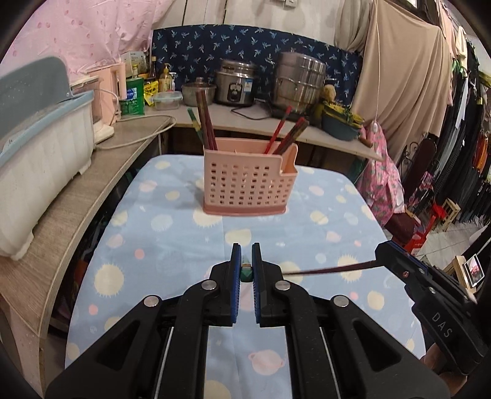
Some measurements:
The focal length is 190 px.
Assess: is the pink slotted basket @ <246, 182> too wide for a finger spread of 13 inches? No
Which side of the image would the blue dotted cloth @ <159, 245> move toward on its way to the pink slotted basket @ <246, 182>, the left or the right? Right
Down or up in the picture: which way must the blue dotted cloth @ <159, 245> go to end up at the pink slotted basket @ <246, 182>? Up
